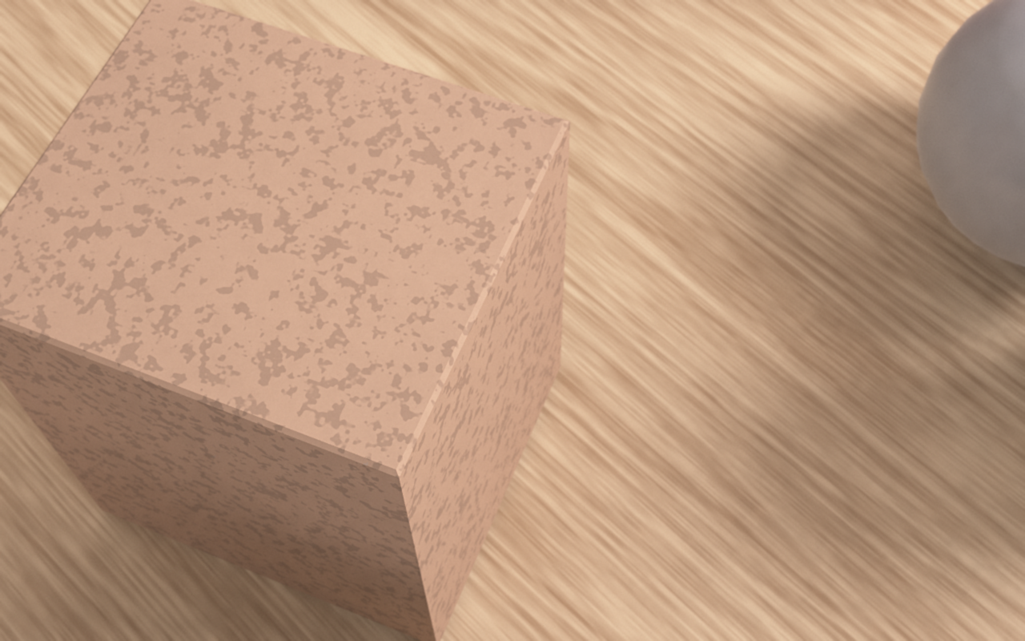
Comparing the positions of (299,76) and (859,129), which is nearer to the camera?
(299,76)

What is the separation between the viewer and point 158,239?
8.86 inches

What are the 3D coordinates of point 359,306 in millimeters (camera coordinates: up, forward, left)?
(2, 219, 24)

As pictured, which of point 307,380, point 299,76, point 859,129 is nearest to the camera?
point 307,380

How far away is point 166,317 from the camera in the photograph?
21.8 cm

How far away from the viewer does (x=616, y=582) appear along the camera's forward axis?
29.6 cm

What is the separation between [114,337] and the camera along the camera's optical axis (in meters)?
0.216

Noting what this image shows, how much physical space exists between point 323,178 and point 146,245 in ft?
0.102

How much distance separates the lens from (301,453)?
214mm

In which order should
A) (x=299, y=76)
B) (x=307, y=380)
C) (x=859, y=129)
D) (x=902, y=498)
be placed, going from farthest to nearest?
1. (x=859, y=129)
2. (x=902, y=498)
3. (x=299, y=76)
4. (x=307, y=380)

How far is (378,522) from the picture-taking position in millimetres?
229

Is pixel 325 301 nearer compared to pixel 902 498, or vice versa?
pixel 325 301

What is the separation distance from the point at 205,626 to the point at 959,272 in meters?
0.195

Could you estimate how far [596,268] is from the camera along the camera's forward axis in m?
0.333

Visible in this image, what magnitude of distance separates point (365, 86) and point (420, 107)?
0.011m

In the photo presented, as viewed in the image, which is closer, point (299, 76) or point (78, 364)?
point (78, 364)

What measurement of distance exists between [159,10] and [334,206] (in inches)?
2.16

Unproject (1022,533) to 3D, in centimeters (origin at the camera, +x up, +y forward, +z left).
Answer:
(-4.7, 30.0, -11.2)

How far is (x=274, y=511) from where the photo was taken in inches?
9.79

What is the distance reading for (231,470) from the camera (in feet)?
0.778

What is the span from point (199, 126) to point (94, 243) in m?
0.028

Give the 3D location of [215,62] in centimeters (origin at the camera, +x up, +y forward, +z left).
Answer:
(4.6, 24.3, 5.3)

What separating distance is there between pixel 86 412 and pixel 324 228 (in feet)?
0.186
